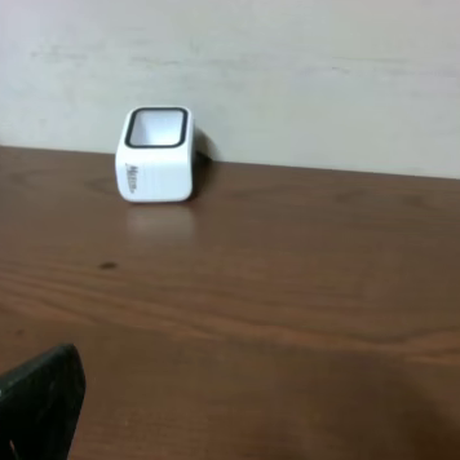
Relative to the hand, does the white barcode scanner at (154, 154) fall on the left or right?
That's left.
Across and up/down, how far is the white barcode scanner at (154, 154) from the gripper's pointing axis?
It's 154mm to the left and 53mm down in the gripper's frame.
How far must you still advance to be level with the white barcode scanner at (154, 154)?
Still 395mm.
